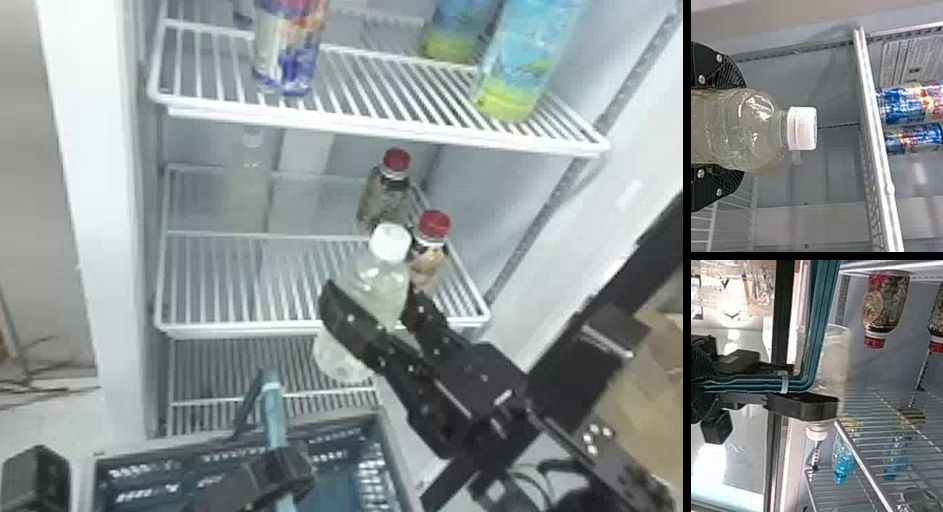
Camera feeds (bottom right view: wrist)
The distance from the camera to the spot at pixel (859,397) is 66.7 centimetres.
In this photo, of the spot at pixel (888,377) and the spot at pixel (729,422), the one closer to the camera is the spot at pixel (729,422).
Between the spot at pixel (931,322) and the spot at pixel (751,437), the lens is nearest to the spot at pixel (931,322).
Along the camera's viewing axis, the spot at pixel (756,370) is 30.5 centimetres out.
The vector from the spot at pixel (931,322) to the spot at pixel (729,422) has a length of 42.9 centimetres.
